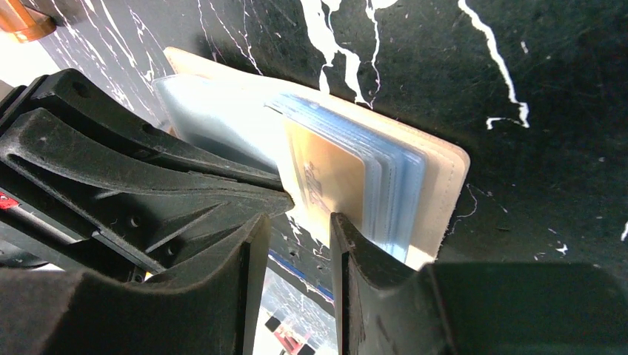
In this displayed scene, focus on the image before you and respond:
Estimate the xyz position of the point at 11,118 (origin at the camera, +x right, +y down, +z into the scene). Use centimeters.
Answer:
(-11.4, -2.3, 11.9)

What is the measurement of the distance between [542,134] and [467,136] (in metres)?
0.019

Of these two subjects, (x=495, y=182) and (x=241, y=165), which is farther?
(x=241, y=165)

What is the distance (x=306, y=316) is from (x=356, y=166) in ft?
1.284

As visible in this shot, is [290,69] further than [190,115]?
No

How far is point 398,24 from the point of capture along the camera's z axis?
0.085m

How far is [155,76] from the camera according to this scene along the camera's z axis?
23.5 centimetres

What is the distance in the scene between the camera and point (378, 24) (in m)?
0.089

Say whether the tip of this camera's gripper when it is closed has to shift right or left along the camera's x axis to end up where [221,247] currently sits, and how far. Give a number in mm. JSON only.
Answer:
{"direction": "left", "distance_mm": 21}

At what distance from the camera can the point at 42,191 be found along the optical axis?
0.124 metres

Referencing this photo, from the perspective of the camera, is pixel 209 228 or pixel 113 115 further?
pixel 209 228

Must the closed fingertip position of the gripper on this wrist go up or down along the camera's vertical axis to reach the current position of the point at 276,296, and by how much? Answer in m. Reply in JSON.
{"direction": "down", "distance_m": 0.175}

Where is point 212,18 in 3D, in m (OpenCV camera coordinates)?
(-0.044, -0.071, 0.139)

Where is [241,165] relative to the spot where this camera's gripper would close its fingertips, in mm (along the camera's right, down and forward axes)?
(-31, -26, 23)

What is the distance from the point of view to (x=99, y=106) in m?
0.144

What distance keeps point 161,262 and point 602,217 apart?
0.597 ft

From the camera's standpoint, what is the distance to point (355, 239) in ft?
0.346

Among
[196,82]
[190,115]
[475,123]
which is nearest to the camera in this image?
[475,123]

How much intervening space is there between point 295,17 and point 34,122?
0.102m

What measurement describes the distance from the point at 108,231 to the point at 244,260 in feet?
0.267

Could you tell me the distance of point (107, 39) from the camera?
0.254 metres

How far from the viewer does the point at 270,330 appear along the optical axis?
2.469 feet

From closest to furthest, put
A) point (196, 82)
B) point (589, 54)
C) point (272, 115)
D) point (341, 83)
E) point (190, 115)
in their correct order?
point (589, 54), point (341, 83), point (272, 115), point (196, 82), point (190, 115)

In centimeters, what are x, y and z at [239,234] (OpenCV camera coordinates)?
(-2.6, 1.9, 11.2)

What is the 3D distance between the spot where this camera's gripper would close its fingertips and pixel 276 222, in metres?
0.122

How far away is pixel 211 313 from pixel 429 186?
8.0 cm

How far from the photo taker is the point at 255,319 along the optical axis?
0.394 ft
